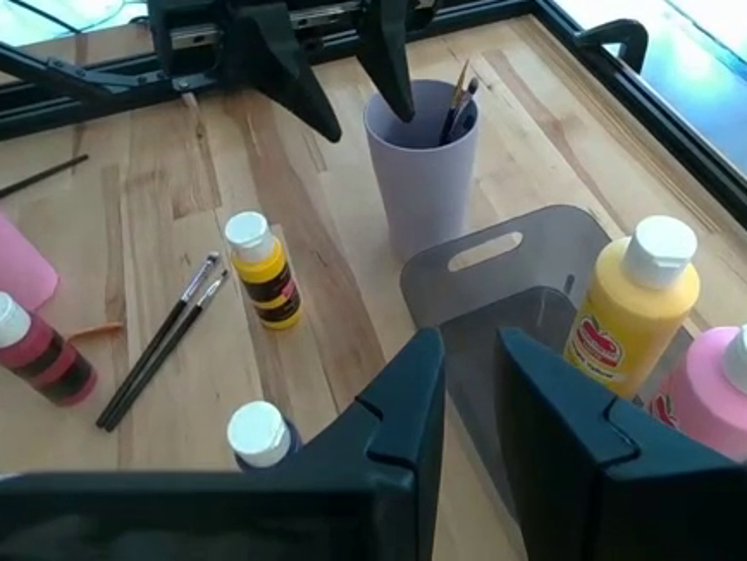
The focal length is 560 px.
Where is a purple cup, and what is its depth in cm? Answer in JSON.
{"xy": [420, 167], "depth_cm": 35.0}
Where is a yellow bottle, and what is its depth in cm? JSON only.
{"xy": [642, 293], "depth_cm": 25.5}
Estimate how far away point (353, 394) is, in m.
0.380
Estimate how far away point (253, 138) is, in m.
0.546
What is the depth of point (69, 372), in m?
0.361
